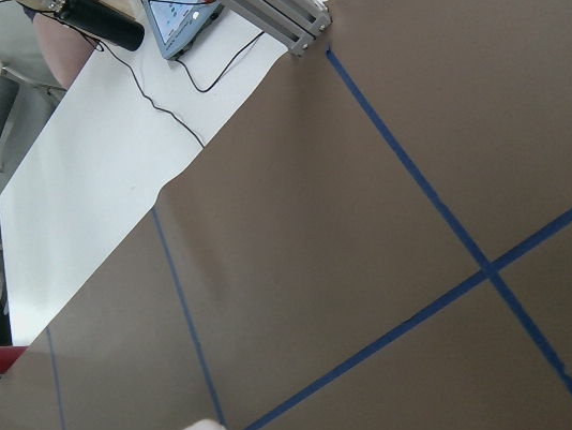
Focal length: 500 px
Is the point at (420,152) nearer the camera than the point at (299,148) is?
Yes
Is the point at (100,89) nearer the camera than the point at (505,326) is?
No
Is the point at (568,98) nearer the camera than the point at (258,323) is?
Yes
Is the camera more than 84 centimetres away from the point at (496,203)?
No
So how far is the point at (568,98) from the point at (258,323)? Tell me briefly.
42.9 centimetres or so.
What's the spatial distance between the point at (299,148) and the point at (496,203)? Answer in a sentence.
It's about 26.3 centimetres.
